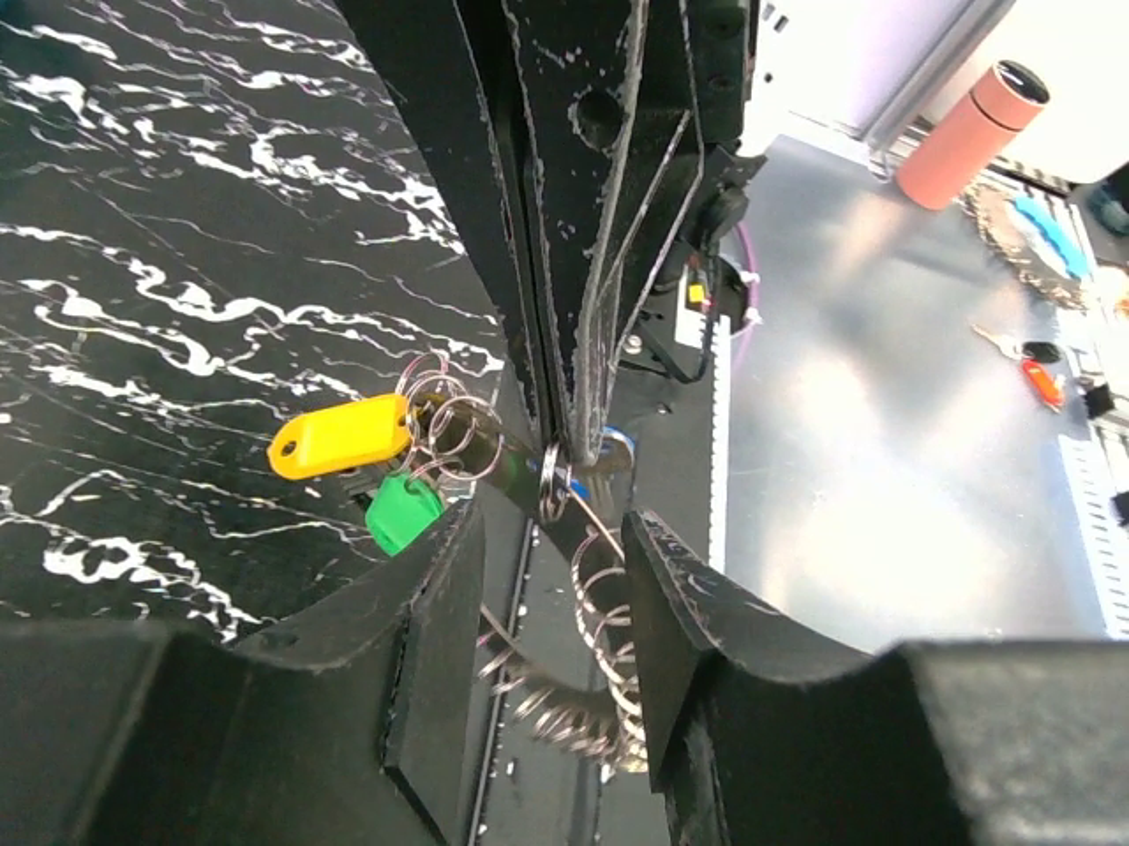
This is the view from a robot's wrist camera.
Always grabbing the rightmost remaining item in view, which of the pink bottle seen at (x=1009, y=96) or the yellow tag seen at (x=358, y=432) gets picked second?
the yellow tag
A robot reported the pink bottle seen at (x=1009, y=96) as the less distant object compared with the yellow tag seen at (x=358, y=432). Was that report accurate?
no
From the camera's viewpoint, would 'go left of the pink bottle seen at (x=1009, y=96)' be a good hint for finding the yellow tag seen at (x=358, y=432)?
yes
